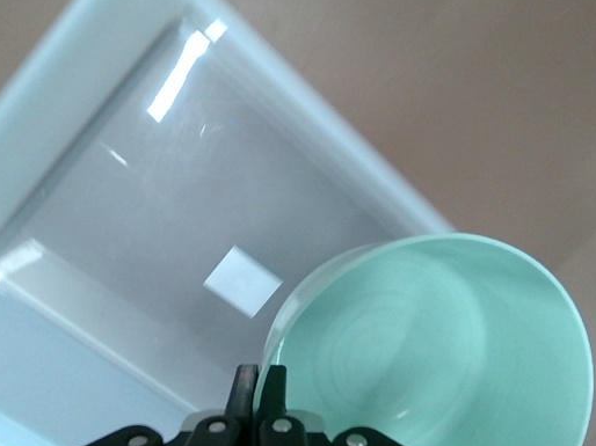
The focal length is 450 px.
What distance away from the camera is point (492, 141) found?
32.4 centimetres

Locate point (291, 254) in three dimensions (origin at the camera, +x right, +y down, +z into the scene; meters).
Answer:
(-0.005, 0.022, 0.324)

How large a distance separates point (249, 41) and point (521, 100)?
0.635ft

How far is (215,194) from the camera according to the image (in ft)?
1.010

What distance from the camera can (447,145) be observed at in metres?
0.321

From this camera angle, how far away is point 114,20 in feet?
0.905

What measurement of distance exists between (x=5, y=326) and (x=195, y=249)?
0.135 m

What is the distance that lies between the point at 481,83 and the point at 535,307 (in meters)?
0.197

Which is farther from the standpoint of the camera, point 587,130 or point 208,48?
point 587,130

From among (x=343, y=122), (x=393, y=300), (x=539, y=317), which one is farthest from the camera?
(x=343, y=122)

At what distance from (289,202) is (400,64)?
0.120m

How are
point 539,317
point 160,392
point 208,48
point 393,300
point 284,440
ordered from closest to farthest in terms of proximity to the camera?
1. point 284,440
2. point 539,317
3. point 393,300
4. point 208,48
5. point 160,392

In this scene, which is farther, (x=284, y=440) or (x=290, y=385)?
(x=290, y=385)

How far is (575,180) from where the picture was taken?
0.338 meters

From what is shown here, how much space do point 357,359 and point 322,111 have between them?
173 millimetres

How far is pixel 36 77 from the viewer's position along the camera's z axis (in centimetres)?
27.7

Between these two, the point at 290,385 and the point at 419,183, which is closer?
the point at 290,385

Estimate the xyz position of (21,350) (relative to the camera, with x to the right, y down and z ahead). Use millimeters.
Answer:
(-183, 85, 292)

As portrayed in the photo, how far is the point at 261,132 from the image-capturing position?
0.302m

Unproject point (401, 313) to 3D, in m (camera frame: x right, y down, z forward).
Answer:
(0.044, 0.038, 0.192)

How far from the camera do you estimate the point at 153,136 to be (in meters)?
0.294

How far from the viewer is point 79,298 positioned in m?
0.317

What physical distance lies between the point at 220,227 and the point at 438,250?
7.03 inches
